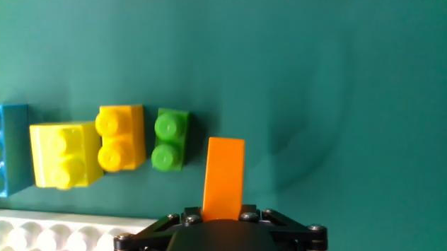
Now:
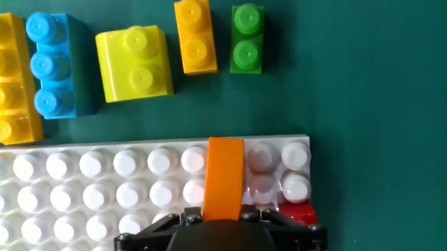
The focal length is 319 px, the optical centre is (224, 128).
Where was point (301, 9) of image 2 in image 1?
[226, 113]
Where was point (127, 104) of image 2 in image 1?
hidden
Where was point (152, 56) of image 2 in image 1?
[76, 152]
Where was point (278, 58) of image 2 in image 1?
[201, 154]
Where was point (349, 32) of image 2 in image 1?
[268, 138]
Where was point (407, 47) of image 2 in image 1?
[321, 157]
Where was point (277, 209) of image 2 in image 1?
out of view
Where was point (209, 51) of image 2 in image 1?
[124, 156]
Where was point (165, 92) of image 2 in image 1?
[87, 184]
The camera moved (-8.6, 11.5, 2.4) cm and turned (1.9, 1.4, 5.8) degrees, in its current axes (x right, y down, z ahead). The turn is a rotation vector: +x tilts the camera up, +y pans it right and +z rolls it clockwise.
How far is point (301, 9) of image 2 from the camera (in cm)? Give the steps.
Match in image 1: (226, 113)
Lens distortion: small
Without the rotation = (226, 113) rotated by (-1.9, -1.4, -5.8) degrees = (217, 124)
Disparity in y = 124 − 9 = 115 px
Pixels from centre = 124 − 128 = -4 px
Depth = (focal length × move down − pixels from centre × move ahead) ÷ disparity = (319 × 11.5 − (-4) × 2.4) ÷ 115 = (3668.5 − (-9.6)) ÷ 115 = 3678.1 ÷ 115 = 32.0 cm
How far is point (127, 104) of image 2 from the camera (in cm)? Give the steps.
Match in image 1: hidden, so can't triangulate
Depth ≈ 33.6 cm
